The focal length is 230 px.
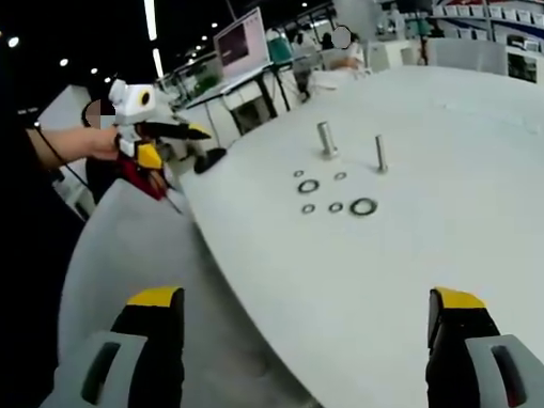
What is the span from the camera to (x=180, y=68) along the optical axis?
358.4cm

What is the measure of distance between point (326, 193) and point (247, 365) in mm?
248

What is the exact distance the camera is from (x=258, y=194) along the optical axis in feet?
1.277

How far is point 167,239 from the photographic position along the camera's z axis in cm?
34.6

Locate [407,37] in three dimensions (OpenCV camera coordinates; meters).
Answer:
(2.307, -2.922, 2.633)

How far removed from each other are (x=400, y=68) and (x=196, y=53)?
408.9 cm

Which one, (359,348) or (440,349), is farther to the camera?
(359,348)

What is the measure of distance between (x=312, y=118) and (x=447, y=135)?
1.245 feet

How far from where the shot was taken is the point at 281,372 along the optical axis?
16.3 cm

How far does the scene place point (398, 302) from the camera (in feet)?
0.536

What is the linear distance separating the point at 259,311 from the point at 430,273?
0.173 metres

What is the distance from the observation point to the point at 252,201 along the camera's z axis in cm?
38.2

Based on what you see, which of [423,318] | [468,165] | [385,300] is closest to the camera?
[423,318]

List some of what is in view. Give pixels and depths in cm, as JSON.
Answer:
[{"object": "large bolt", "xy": [324, 137], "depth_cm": 37.3}, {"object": "small bolt", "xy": [382, 153], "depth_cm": 29.2}]

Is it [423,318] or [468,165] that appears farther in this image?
[468,165]

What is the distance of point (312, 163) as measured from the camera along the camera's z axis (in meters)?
0.404

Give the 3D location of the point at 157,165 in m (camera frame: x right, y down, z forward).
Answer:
(-0.160, -0.052, 0.283)

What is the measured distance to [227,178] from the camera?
48.9 centimetres
